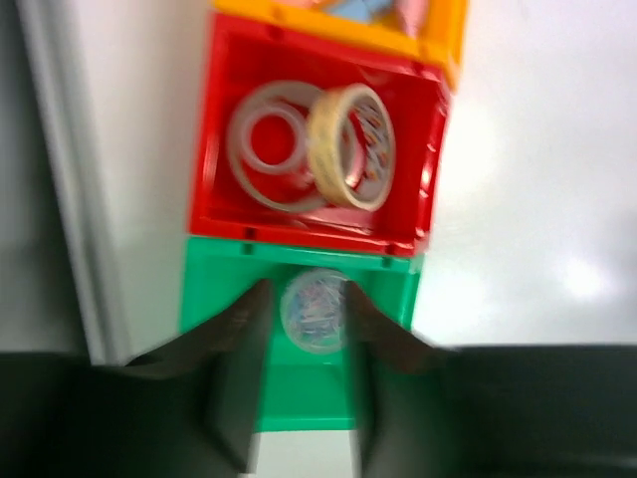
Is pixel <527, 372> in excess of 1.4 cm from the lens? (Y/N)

Y.

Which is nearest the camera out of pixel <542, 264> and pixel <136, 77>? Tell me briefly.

In the comparison between pixel <542, 264> and pixel <136, 77>, the closer to the camera is pixel <136, 77>.

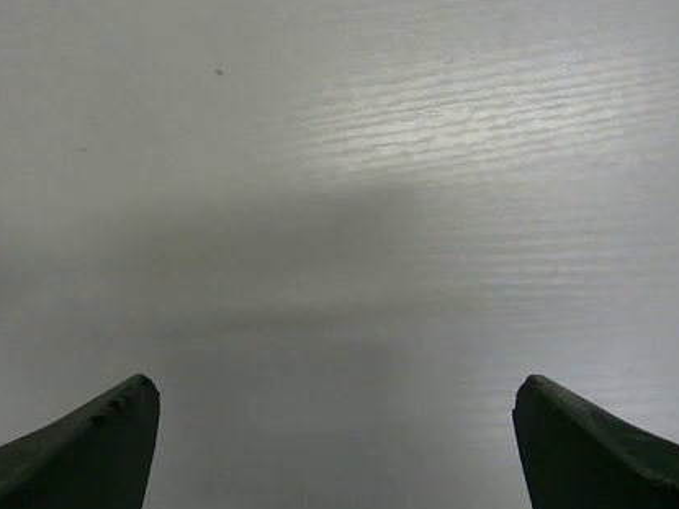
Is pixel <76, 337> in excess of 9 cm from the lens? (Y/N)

Y.

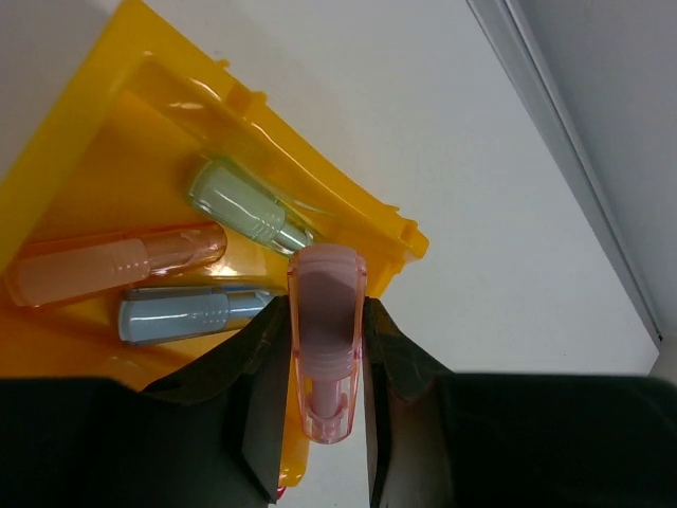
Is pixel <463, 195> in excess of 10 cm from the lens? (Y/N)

Y.

